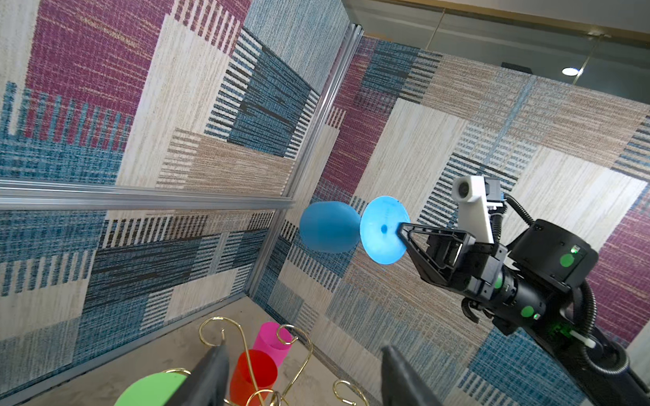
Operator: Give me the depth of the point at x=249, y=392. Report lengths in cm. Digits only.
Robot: 48.2
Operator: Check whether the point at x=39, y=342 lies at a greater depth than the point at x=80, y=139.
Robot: yes
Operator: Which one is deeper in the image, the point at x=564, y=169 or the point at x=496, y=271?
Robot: point at x=564, y=169
